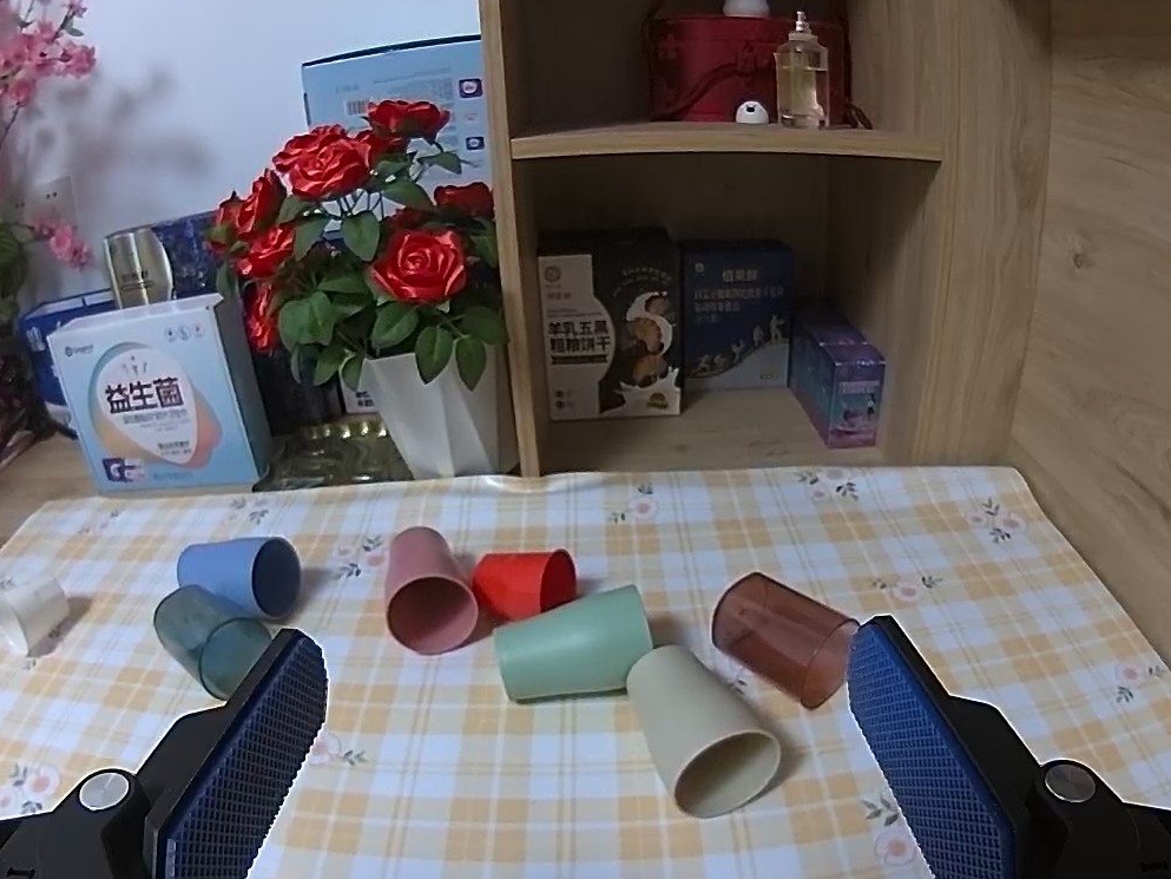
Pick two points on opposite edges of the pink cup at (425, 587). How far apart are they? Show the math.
Physical size ≈ 11.0 cm
Opposite edges: (409, 527), (443, 653)
Size in the image = √((443 − 409)² + (653 − 527)²) = 131 px
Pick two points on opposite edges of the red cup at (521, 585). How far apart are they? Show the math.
Physical size ≈ 8.4 cm
Opposite edges: (472, 588), (577, 583)
Size in the image = √((577 − 472)² + (588 − 583)²) = 105 px
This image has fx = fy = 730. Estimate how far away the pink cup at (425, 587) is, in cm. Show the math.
Distance = focal length × physical size / size in the image = 730 × 11.0 / 131 = 61.3 cm
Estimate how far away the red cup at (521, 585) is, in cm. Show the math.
Distance = focal length × physical size / size in the image = 730 × 8.4 / 105 = 58.4 cm
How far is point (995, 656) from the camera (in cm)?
49.9
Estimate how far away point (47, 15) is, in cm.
80.6
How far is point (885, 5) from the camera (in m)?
0.65
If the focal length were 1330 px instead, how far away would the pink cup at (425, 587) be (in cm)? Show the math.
Distance = focal length × physical size / size in the image = 1330 × 11.0 / 131 = 111.7 cm
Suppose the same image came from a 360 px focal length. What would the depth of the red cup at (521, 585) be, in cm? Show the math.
Distance = focal length × physical size / size in the image = 360 × 8.4 / 105 = 28.8 cm
